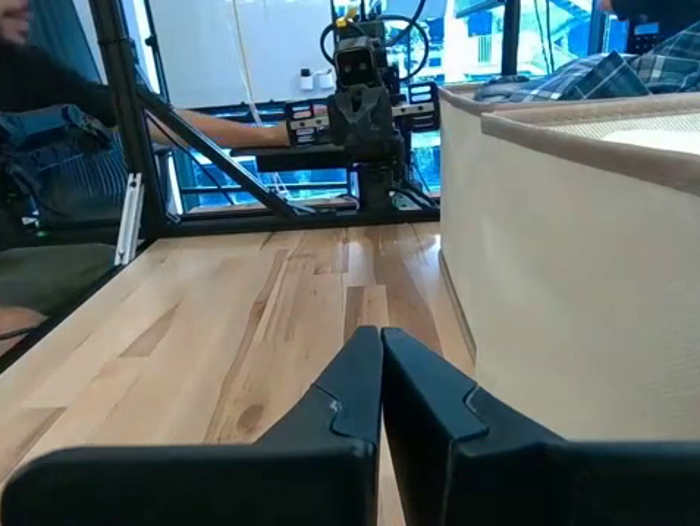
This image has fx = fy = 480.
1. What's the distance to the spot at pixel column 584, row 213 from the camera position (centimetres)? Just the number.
19.6
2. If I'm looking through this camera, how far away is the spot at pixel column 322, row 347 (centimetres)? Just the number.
44.6
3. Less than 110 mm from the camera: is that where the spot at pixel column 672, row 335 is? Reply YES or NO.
NO
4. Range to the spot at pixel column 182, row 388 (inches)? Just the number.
15.7
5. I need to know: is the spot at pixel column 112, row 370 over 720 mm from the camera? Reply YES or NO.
NO
